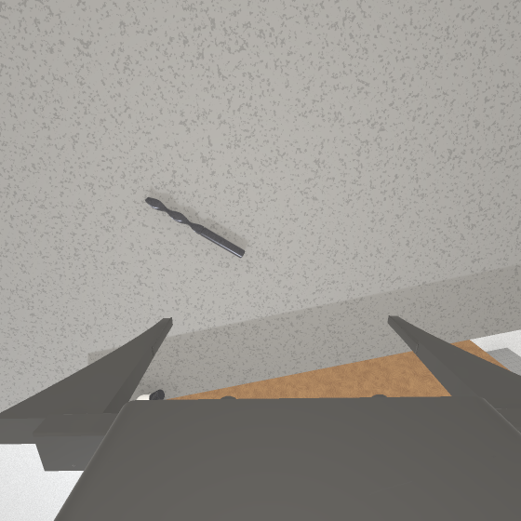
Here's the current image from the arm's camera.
[request] what's the forward distance to the spot at pixel (274, 72) from the fingertips along the tool axis
No need to be exact.
[reply] 13 centimeters
[request] How far left or right should I steer the arm to line up with the drill bit at (197, 228)? No need to be exact.
[reply] left by 6 centimeters
[request] The spot at pixel (206, 217) within 8 centimeters of the fingers' ends?
[reply] no
[request] lateral offset of the spot at pixel (40, 144) from the end effector's fingertips. No need to be exact.
[reply] left by 19 centimeters
[request] On the wrist camera, does the arm need to shift up or down to be pointed dead at the drill bit at (197, 228)?
[reply] up
[request] In the image seen by the wrist camera, must the arm shift upward or downward to aim at the spot at pixel (40, 144)?
[reply] up
[request] Is the drill bit at (197, 228) still farther away than 22 centimeters along the line the tool tip is pointing?
[reply] no
